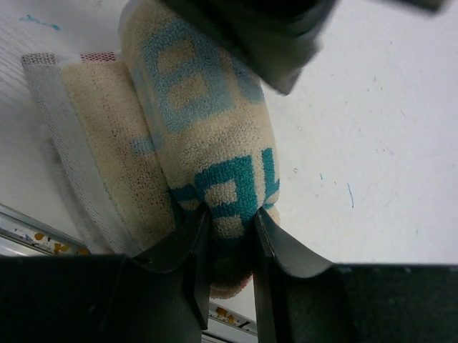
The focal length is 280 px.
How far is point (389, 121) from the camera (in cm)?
31.2
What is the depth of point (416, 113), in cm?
34.9
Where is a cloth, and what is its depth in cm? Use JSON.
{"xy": [159, 128], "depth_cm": 13.1}
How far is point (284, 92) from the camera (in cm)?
12.7
